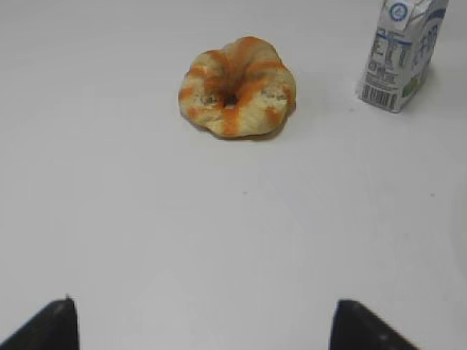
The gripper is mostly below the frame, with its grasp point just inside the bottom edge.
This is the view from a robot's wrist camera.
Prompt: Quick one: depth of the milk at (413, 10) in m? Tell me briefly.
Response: 0.418 meters or so.

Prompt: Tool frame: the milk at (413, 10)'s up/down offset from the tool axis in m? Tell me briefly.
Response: Approximately 0.063 meters up.

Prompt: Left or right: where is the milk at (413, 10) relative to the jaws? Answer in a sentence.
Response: It's right for the milk at (413, 10).

